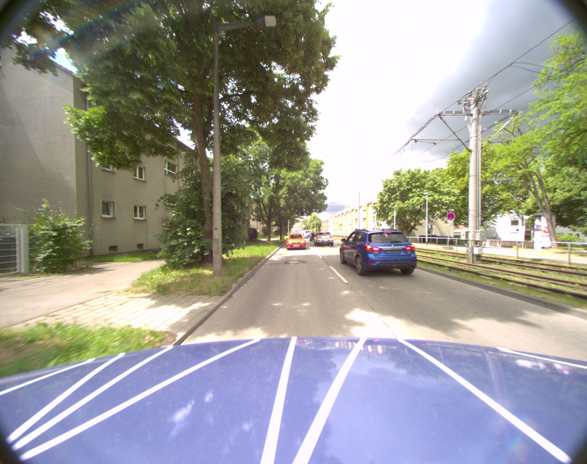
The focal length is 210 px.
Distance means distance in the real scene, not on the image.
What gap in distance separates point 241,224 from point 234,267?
184 centimetres

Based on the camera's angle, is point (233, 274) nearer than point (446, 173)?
Yes

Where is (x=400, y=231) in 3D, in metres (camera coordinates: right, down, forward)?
(17.67, -0.53, 34.54)

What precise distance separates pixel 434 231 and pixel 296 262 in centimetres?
3555

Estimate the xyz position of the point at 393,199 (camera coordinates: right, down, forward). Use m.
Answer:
(15.89, -5.64, 33.16)

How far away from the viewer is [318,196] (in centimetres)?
2847

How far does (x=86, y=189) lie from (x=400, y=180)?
34298 millimetres

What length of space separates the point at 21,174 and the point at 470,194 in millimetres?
22686

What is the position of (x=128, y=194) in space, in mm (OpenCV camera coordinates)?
(-10725, -2564, 13310)

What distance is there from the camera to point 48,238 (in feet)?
24.0

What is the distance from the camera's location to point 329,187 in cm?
2309

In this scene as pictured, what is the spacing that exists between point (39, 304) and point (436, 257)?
16.5 meters

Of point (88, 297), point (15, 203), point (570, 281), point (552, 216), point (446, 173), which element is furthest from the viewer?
point (446, 173)

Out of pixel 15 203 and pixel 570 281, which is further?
pixel 15 203

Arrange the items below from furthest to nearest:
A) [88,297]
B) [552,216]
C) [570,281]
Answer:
[552,216] > [570,281] > [88,297]

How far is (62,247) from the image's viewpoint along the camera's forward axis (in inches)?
287

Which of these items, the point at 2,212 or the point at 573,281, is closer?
the point at 573,281

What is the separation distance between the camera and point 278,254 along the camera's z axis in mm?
15459

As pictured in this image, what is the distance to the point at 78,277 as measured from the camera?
23.7ft

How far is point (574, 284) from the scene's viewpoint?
263 inches

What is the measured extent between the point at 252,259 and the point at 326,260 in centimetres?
437

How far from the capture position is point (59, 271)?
7078 millimetres

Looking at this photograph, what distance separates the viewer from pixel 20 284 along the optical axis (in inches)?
249
